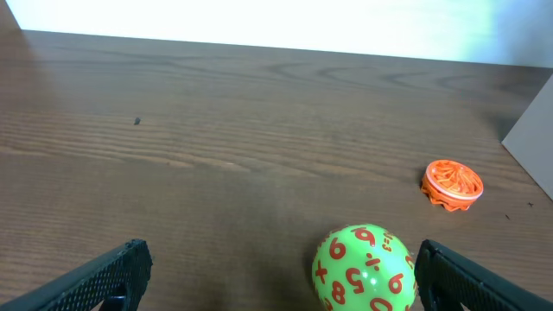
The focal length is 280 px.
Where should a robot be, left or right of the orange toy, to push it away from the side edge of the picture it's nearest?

right

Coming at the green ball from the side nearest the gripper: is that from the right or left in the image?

left

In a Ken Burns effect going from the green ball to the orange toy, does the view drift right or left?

right

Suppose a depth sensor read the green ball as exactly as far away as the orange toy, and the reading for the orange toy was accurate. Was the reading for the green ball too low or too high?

too high

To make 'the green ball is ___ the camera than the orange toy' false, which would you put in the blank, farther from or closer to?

farther from

